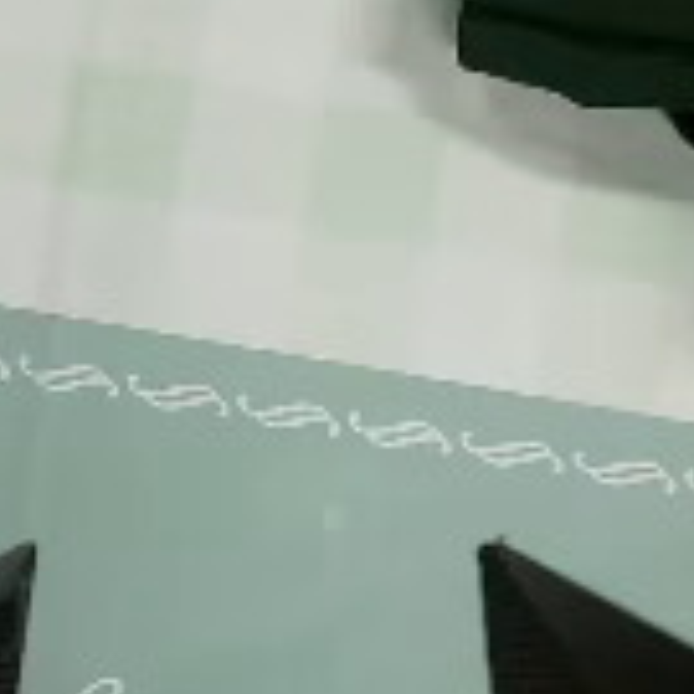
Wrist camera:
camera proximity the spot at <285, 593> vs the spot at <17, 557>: the spot at <17, 557>
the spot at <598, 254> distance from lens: 37 cm
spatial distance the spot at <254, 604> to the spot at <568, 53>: 19 cm
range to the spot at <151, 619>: 37 cm
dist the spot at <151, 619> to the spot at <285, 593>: 4 cm
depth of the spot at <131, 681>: 37 cm
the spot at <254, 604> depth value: 37 cm
